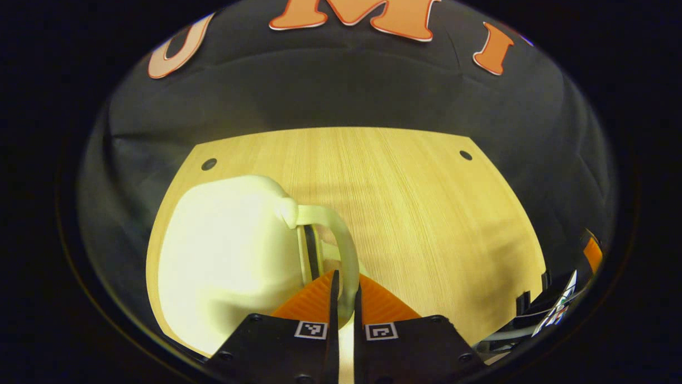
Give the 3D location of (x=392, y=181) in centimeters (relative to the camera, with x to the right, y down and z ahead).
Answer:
(12.1, -2.9, 40.8)

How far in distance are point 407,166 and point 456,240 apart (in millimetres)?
246

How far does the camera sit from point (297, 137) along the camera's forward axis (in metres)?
0.51

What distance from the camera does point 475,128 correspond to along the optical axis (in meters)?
0.53

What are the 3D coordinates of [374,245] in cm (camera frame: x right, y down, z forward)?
(5.9, 10.7, 30.1)

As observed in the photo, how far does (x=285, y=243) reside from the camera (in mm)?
167

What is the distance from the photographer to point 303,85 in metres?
0.39

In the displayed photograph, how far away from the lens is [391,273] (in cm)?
26.4

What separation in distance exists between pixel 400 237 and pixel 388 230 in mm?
28

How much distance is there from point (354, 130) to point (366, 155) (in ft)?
0.47

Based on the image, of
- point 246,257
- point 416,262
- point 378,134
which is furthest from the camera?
point 378,134

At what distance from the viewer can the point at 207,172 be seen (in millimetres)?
407

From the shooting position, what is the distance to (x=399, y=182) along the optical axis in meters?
0.41

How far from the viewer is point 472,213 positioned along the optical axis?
13.97 inches

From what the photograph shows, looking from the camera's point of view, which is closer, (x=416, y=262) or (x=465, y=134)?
(x=416, y=262)

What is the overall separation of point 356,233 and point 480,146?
76.2 centimetres

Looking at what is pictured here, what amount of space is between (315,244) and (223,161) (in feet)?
1.45

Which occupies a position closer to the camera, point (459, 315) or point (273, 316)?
point (273, 316)

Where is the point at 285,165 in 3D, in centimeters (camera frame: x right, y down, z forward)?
(-13.8, -7.5, 42.8)

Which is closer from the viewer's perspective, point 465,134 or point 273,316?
point 273,316

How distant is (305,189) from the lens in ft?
1.25

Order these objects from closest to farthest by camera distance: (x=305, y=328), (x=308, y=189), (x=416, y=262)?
(x=305, y=328) < (x=416, y=262) < (x=308, y=189)
